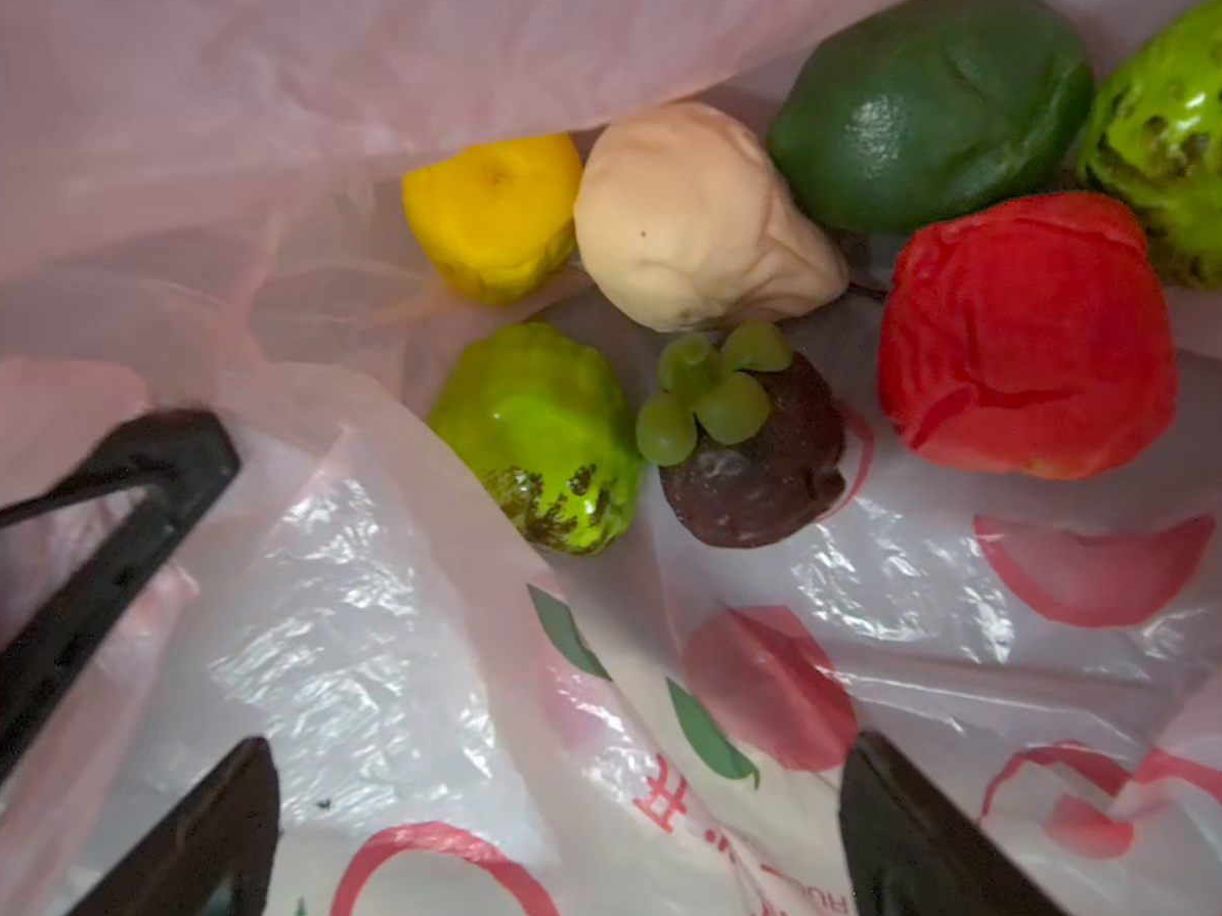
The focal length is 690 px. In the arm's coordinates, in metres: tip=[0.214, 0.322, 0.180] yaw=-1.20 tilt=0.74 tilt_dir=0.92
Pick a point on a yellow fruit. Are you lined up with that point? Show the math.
Yellow fruit: pixel (490, 208)
Going straight down, the gripper lands at: (741, 603)
Error right in the image ≈ -0.065 m
Error up in the image ≈ 0.123 m
Image right, in the arm's axes = (cos(yaw), sin(yaw)) = (cos(-1.20), sin(-1.20)) = (0.362, -0.932)
Image up, in the arm's axes = (-sin(yaw), cos(yaw)) = (0.932, 0.362)
Move = error right × image right + error up × image up = -0.065 × (0.362, -0.932) + 0.123 × (0.932, 0.362) = (0.091, 0.105) m
New position = tip + move = (0.214, 0.322) + (0.091, 0.105) = (0.305, 0.427) m
Length of the move = √(0.091² + 0.105²) = 0.139 m
Lined up (within 0.02 m)? 0.139 ≥ 0.02, so no
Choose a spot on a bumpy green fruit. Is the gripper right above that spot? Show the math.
Bumpy green fruit: pixel (531, 417)
Going straight down, the gripper lands at: (741, 603)
Error right in the image ≈ -0.048 m
Error up in the image ≈ 0.057 m
Image right, in the arm's axes = (cos(yaw), sin(yaw)) = (cos(-1.20), sin(-1.20)) = (0.362, -0.932)
Image up, in the arm's axes = (-sin(yaw), cos(yaw)) = (0.932, 0.362)
Move = error right × image right + error up × image up = -0.048 × (0.362, -0.932) + 0.057 × (0.932, 0.362) = (0.036, 0.065) m
New position = tip + move = (0.214, 0.322) + (0.036, 0.065) = (0.250, 0.387) m
Length of the move = √(0.036² + 0.065²) = 0.074 m
Lined up (within 0.02 m)? 0.074 ≥ 0.02, so no
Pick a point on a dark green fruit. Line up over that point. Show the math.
Dark green fruit: pixel (933, 110)
Going straight down, the gripper lands at: (741, 603)
Error right in the image ≈ 0.064 m
Error up in the image ≈ 0.129 m
Image right, in the arm's axes = (cos(yaw), sin(yaw)) = (cos(-1.20), sin(-1.20)) = (0.362, -0.932)
Image up, in the arm's axes = (-sin(yaw), cos(yaw)) = (0.932, 0.362)
Move = error right × image right + error up × image up = 0.064 × (0.362, -0.932) + 0.129 × (0.932, 0.362) = (0.143, -0.013) m
New position = tip + move = (0.214, 0.322) + (0.143, -0.013) = (0.357, 0.309) m
Length of the move = √(0.143² + (-0.013)²) = 0.144 m
Lined up to begin with (within 0.02 m)? 0.144 ≥ 0.02, so no
